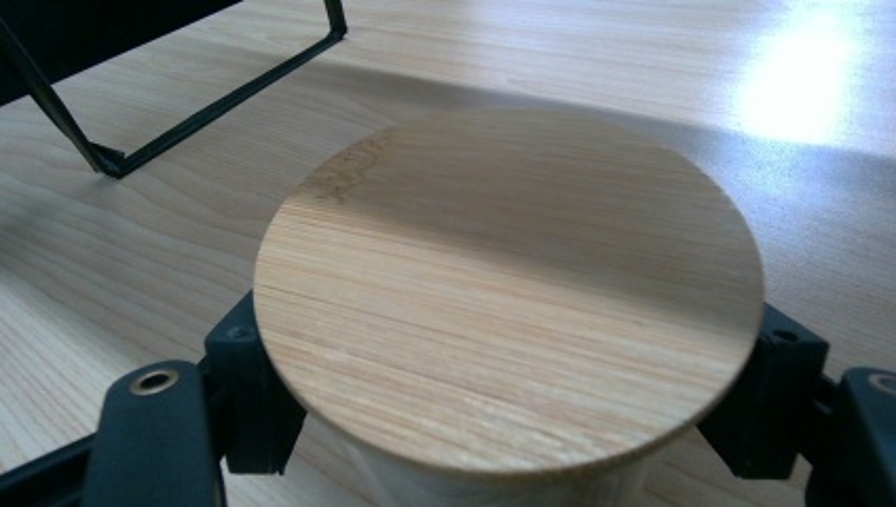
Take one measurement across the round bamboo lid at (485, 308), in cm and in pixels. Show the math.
True size ≈ 5.6 cm
Edges: (256, 308), (761, 308)
Size in the image = 761 - 256 = 505 px
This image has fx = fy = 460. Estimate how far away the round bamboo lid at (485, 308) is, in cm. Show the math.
Depth = focal length × true size / size in the image = 460 × 5.6 / 505 = 5.1 cm
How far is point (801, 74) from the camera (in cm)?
25.5
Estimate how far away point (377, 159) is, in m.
0.07
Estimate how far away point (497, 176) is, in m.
0.07
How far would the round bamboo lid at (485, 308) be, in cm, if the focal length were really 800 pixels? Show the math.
Depth = focal length × true size / size in the image = 800 × 5.6 / 505 = 8.9 cm
